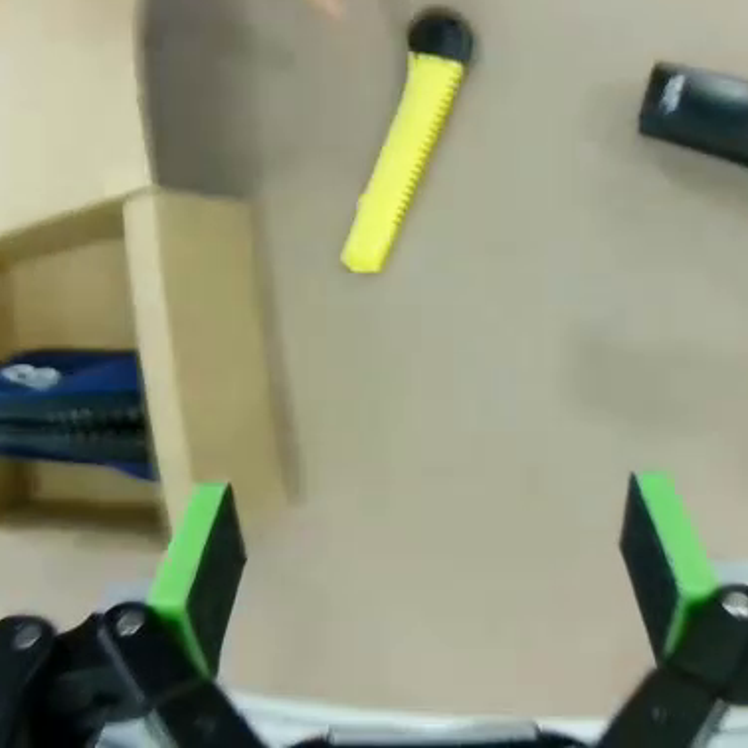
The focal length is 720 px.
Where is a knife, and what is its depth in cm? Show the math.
Position in the image: (404, 165)
Edge pixels: (371, 274), (451, 10)
Apparent size = √((451 − 371)² + (274 − 10)²) = 276 px
Physical size ≈ 14.4 cm
Depth = focal length × physical size / apparent size = 720 × 14.4 / 276 = 37.6 cm
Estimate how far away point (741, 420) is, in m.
0.32
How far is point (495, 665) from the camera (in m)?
0.36
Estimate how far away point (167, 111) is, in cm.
43.6
